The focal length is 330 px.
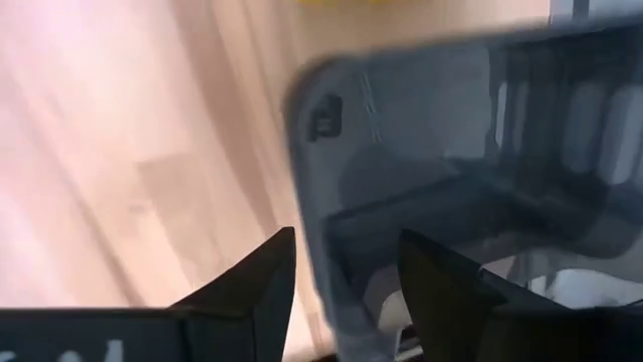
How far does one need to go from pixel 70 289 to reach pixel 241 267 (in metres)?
0.290

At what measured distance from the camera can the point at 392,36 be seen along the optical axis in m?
0.266

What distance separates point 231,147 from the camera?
0.885ft

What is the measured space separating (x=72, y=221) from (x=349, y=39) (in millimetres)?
264

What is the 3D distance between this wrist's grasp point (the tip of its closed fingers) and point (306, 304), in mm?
259

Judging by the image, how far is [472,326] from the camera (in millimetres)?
65

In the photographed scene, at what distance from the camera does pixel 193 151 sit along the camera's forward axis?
0.860ft

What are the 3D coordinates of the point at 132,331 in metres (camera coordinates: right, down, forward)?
(-0.020, 0.016, 0.034)

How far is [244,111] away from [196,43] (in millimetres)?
59

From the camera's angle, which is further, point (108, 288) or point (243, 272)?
point (108, 288)

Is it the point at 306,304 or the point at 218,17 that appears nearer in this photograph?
the point at 218,17

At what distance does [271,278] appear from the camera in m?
0.069

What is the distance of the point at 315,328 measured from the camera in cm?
35.8

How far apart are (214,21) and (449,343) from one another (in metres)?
0.248

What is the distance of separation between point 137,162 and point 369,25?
21.3 centimetres

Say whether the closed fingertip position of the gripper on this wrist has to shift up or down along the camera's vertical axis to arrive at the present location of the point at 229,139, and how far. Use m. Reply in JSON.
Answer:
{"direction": "up", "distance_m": 0.055}

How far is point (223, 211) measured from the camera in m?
0.284

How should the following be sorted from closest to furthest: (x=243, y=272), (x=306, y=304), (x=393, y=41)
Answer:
1. (x=243, y=272)
2. (x=393, y=41)
3. (x=306, y=304)

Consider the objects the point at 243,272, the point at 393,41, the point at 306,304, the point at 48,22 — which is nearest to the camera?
the point at 243,272

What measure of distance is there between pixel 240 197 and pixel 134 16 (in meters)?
0.153

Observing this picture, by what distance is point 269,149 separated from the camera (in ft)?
0.918

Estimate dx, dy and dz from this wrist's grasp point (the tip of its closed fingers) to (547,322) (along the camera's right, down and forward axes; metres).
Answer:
(0.022, 0.002, -0.063)

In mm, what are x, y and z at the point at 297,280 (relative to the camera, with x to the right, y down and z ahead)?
(-23, 97, 328)

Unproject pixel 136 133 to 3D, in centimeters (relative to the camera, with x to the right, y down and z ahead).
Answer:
(-14.1, -3.8, 24.7)

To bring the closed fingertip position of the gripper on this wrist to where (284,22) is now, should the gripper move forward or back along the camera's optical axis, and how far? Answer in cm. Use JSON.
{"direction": "forward", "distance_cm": 14.0}

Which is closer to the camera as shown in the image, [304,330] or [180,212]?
[180,212]

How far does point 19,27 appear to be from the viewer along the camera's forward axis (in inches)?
8.23
